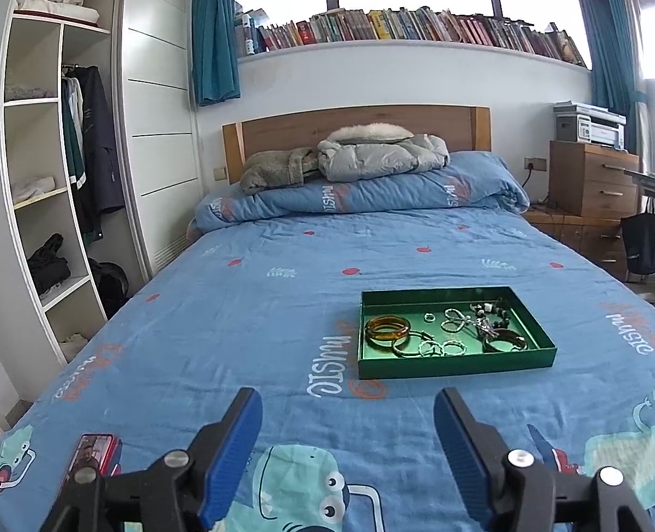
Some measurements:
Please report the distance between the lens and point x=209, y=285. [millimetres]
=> 854mm
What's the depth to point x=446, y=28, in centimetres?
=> 156.9cm
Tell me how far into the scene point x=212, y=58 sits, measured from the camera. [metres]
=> 1.679m
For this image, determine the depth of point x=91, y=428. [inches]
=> 15.2in
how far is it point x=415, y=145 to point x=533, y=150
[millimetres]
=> 950mm
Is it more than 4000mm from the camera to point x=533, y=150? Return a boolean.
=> false
